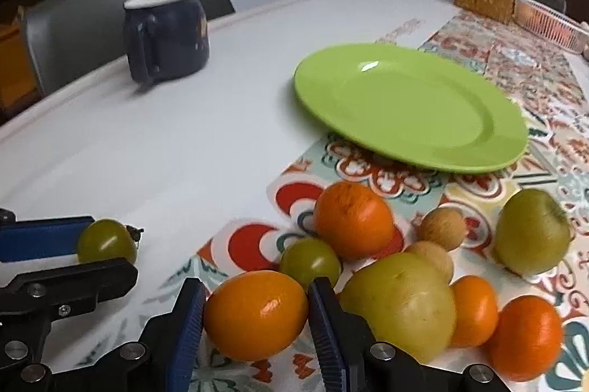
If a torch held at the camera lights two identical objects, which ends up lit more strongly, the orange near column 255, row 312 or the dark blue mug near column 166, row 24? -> the orange
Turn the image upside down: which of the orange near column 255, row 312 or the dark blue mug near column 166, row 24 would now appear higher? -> the orange
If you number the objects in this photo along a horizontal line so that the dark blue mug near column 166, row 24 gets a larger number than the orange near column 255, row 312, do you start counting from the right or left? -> right
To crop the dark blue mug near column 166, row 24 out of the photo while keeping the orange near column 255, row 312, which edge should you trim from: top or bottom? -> top
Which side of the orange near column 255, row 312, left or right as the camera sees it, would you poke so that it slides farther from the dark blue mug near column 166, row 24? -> left
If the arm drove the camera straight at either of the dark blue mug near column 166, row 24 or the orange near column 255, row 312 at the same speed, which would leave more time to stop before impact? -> the dark blue mug
